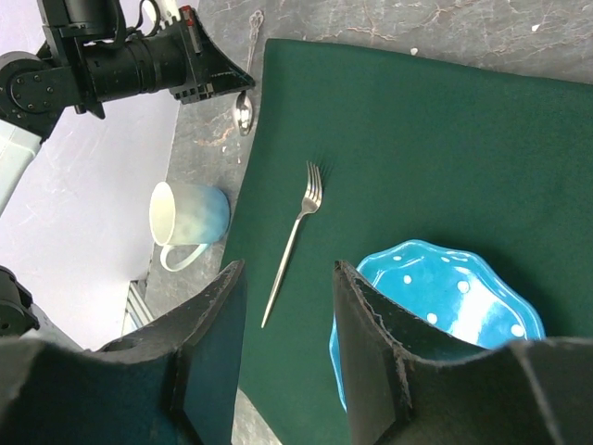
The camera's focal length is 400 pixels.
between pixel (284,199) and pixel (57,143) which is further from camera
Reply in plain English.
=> Pixel (57,143) sits farther back.
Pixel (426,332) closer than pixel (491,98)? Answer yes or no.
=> Yes.
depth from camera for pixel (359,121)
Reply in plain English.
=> It's 15.3in away.
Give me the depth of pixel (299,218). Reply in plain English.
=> It's roughly 17.8in from the lens.
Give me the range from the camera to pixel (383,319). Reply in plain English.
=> Maybe 3.5in.
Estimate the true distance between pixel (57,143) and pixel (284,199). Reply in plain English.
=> Somewhere around 18.9in.
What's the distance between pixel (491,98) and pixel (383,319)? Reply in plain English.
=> ~10.0in
